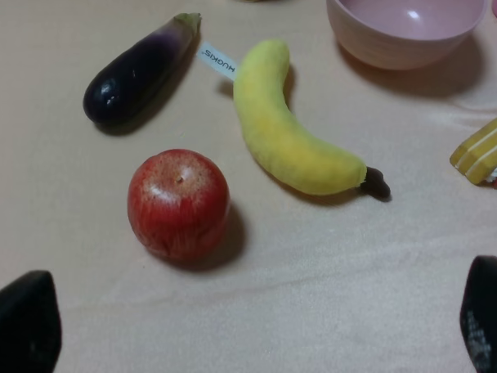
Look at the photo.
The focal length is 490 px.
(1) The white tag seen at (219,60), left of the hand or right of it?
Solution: left
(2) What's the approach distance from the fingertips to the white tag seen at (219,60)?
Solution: 35 centimeters
